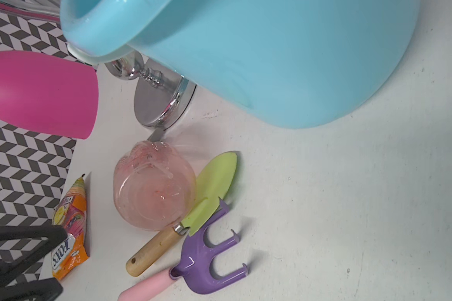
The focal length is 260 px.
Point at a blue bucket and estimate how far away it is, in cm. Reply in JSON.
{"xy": [275, 11], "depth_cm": 11.1}
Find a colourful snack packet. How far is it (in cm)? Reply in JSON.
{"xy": [68, 255], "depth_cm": 45.2}
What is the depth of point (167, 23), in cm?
10.4
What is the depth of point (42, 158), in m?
0.613
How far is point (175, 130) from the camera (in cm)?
37.1
